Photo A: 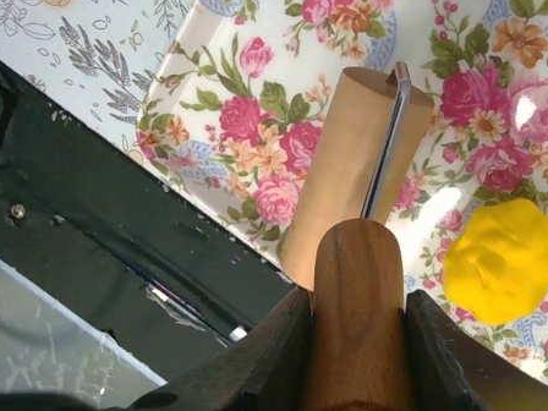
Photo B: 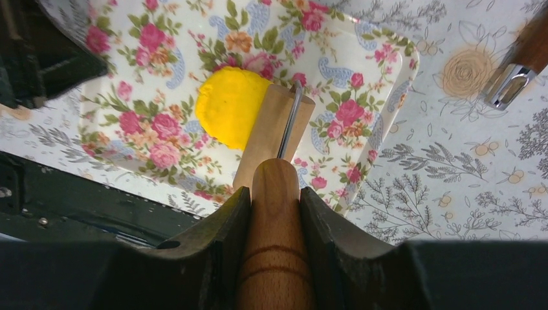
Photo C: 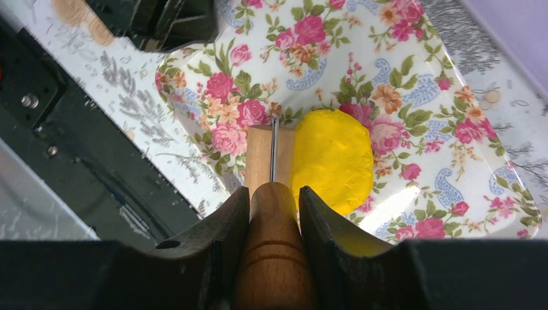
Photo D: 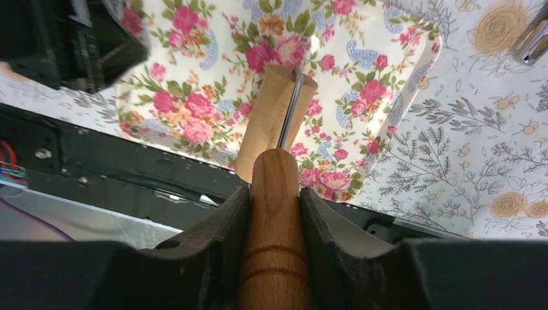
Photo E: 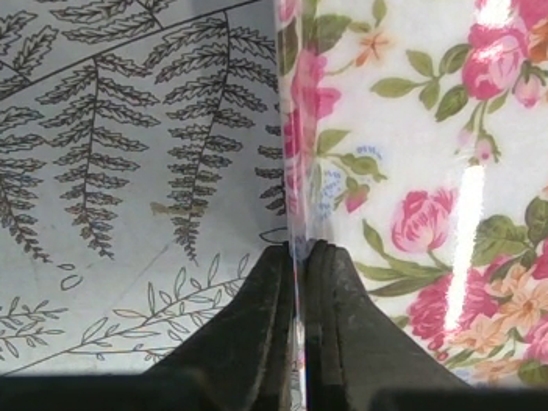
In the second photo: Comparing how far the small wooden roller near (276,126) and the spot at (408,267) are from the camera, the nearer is the spot at (408,267).
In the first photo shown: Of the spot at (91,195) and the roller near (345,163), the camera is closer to the roller near (345,163).
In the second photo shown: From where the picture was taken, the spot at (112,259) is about 3.3 centimeters away.
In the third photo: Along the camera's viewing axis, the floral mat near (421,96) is 22.7 centimeters out.
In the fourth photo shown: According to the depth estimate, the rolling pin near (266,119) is 20.8 centimeters from the camera.
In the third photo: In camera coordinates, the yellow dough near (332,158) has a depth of 22.5 centimeters.
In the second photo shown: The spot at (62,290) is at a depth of 3.1 centimeters.
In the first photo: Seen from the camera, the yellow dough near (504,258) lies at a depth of 21.2 centimeters.
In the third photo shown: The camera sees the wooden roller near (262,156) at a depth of 21.3 centimeters.
